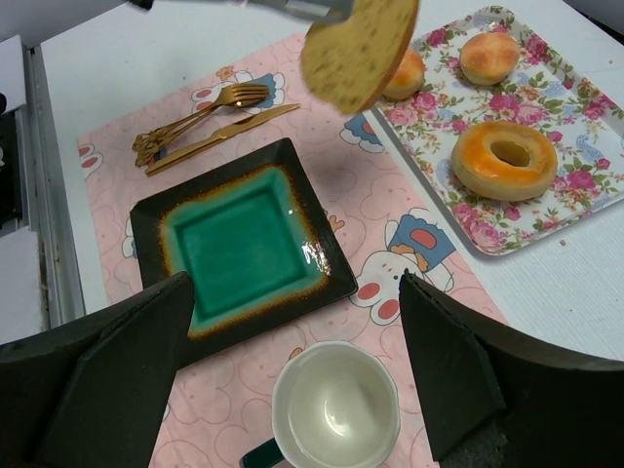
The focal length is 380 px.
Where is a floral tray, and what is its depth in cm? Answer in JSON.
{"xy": [544, 95], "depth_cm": 43.2}
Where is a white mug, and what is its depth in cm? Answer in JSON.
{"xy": [336, 418], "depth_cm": 25.9}
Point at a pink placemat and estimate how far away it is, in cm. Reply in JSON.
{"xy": [217, 414], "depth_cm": 35.5}
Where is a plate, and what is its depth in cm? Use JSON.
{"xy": [246, 226], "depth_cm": 42.4}
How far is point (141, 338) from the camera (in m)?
0.101
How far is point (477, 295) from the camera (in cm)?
35.8
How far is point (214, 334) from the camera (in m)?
0.374
